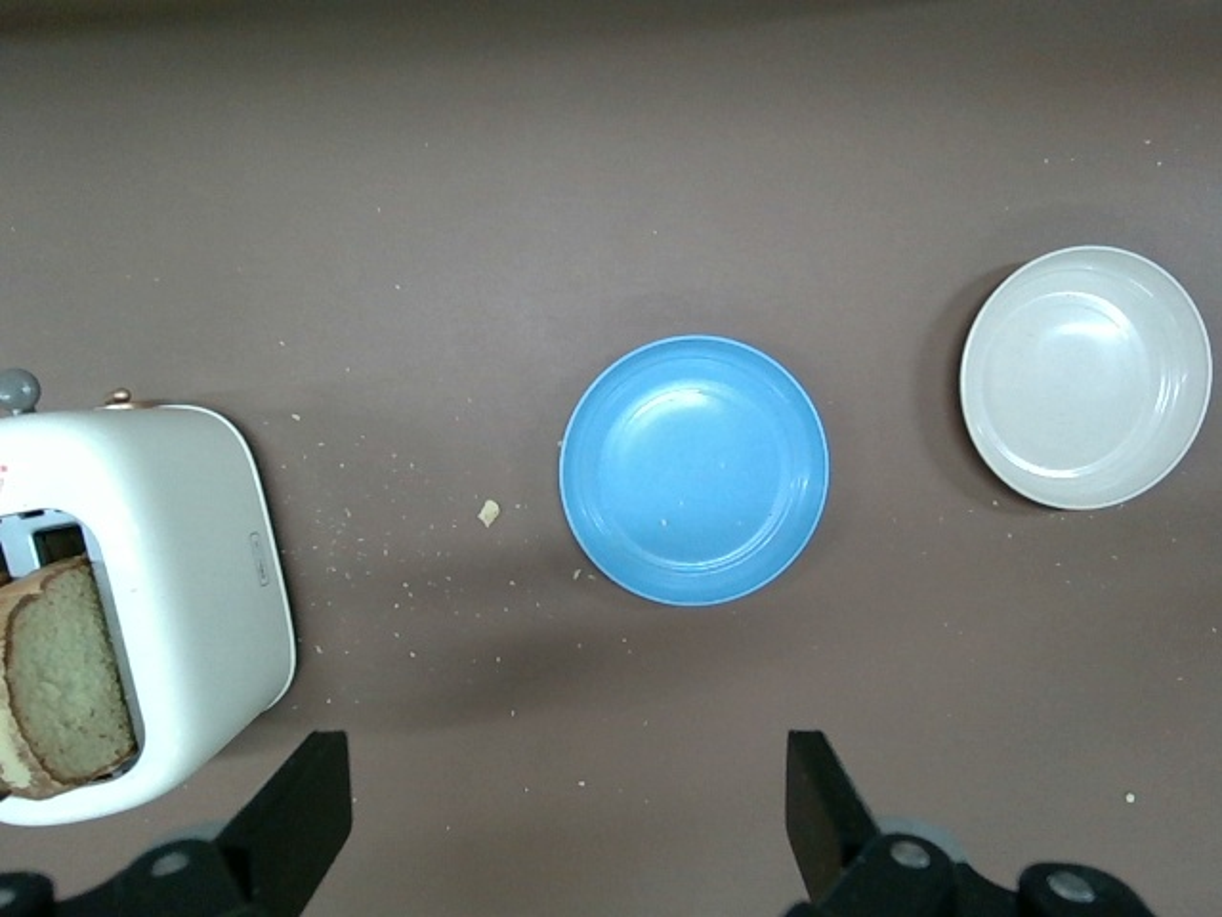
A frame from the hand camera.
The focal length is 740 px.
1. Would you mind estimating how wide the blue plate at (694, 469) is?
200 mm wide.
2. The toaster at (172, 591) and the blue plate at (694, 469): which of them is farther from the lens?
The blue plate lies farther out.
